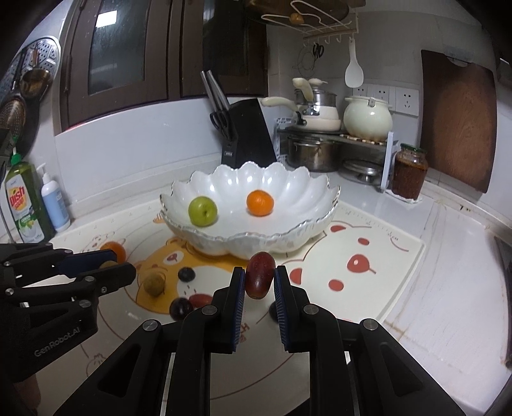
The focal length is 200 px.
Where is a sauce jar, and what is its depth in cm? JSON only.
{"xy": [411, 165], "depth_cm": 37.8}
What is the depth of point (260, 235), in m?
0.19
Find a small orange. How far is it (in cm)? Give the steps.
Position in the image: (260, 203)
Opposite edges: (246, 203), (274, 203)
Apparent size = 274 − 246 = 28 px
Physical size ≈ 4.7 cm
Depth = focal length × physical size ÷ apparent size = 200 × 4.7 ÷ 28 = 33.6 cm
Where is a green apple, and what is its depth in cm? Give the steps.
Position in the image: (201, 208)
Opposite edges: (198, 197), (207, 226)
Apparent size = √((207 − 198)² + (226 − 197)²) = 30 px
Physical size ≈ 4.9 cm
Depth = focal length × physical size ÷ apparent size = 200 × 4.9 ÷ 30 = 32.7 cm
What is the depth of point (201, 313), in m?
0.08
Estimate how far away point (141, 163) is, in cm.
47.9
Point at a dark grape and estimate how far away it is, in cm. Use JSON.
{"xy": [180, 308], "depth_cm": 16.7}
